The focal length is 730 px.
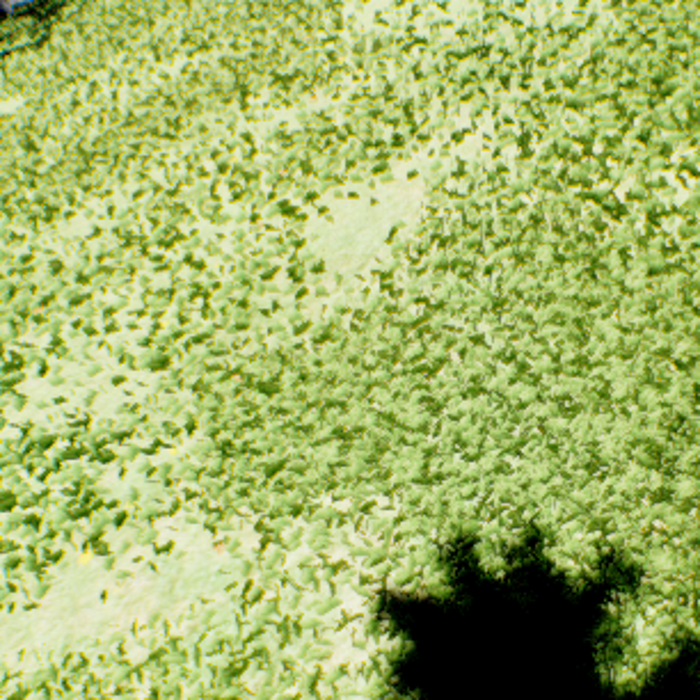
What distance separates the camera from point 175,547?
4414 millimetres

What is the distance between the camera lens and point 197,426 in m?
5.16

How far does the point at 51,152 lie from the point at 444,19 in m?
5.32

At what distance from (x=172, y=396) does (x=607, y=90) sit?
15.0 ft

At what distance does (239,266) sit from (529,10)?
15.1ft

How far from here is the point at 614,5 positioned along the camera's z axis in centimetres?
778

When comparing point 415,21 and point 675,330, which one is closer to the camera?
point 675,330

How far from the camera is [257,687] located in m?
3.56

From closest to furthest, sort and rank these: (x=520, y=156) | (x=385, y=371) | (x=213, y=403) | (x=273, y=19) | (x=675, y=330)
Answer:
1. (x=675, y=330)
2. (x=385, y=371)
3. (x=213, y=403)
4. (x=520, y=156)
5. (x=273, y=19)

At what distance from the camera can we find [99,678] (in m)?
3.90

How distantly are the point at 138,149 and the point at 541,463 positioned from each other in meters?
7.04

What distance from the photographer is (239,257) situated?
6674 millimetres

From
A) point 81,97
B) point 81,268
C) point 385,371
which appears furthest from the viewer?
point 81,97

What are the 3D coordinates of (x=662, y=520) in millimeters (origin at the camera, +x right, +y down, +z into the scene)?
(1565, 853, 3391)

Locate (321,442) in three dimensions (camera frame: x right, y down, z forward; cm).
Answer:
(-15, 59, 456)

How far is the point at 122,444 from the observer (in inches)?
209

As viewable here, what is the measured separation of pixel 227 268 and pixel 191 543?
2.83m

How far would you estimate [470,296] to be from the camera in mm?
5019

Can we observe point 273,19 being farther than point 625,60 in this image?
Yes

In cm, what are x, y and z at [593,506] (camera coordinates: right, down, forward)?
(123, 79, 347)

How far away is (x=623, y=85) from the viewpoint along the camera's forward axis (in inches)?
254

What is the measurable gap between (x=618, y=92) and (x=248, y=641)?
17.5 ft

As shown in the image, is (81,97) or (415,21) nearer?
(415,21)
